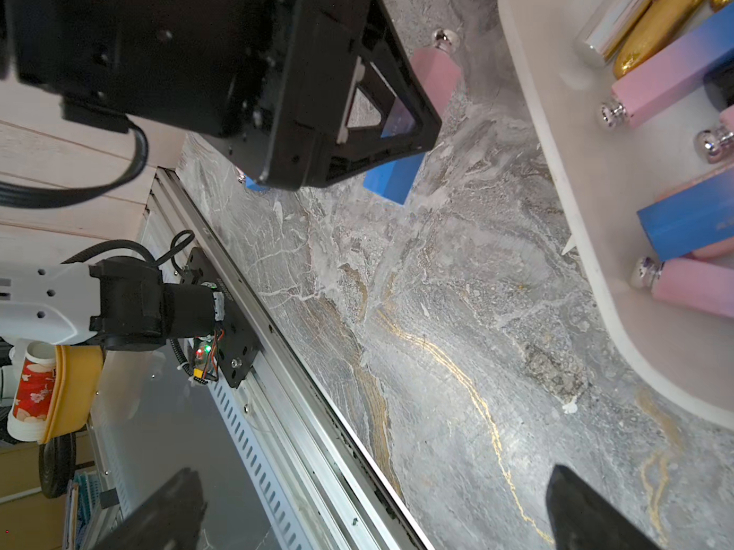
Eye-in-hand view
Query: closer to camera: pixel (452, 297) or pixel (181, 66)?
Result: Pixel (181, 66).
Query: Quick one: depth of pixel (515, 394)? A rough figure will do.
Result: 227 millimeters.
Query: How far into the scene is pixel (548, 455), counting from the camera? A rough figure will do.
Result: 212 millimeters.
